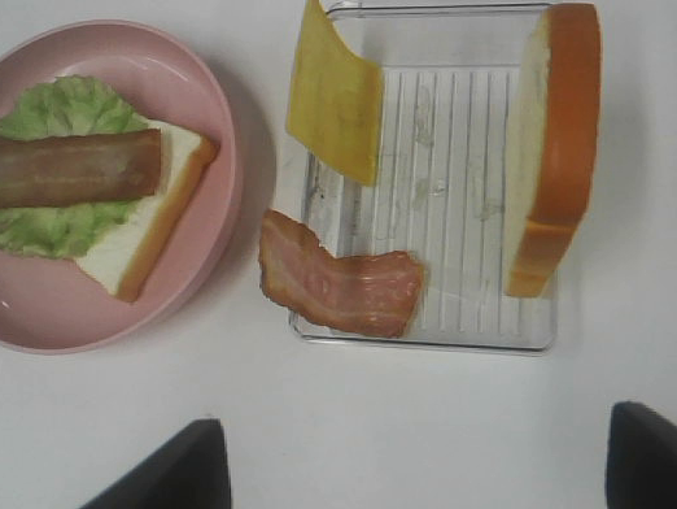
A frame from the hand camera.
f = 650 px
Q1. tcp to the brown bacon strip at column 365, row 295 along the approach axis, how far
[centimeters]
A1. 23.5 centimeters

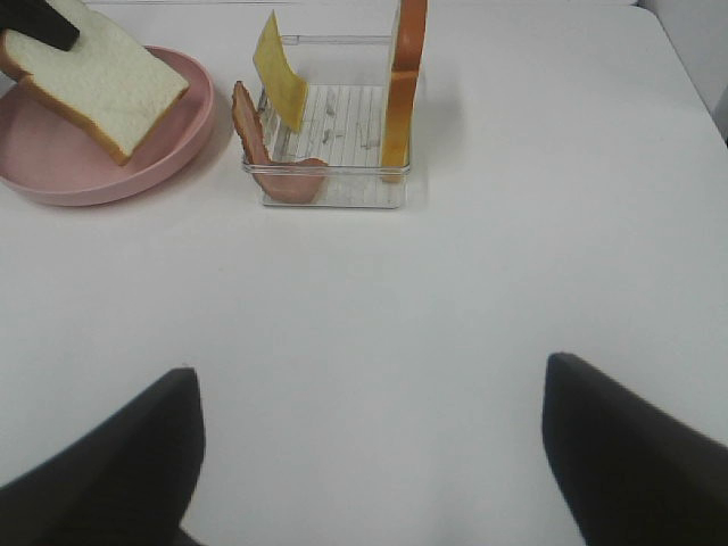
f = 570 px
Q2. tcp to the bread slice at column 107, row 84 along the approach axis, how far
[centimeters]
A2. 39.1 centimeters

